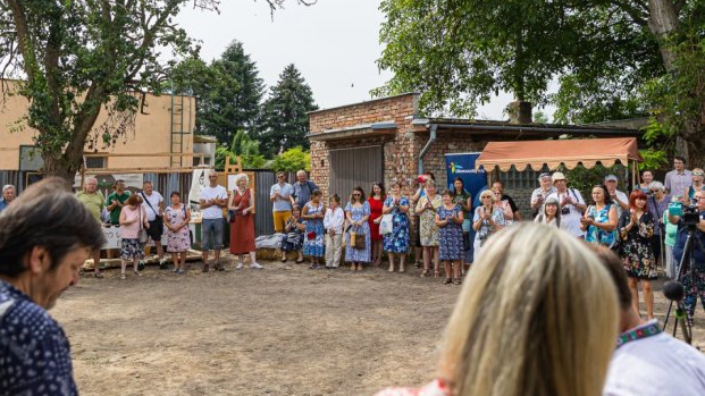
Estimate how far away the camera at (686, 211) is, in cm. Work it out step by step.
Endpoints: (667, 216), (702, 221)
True size: about 37.2 cm
Size in the image = sqrt((702 - 667)^2 + (221 - 216)^2) = 35 px
Focal length: about 710 px
Depth = focal length * true size / size in the image = 710 * 37.2 / 35 = 754.6 cm
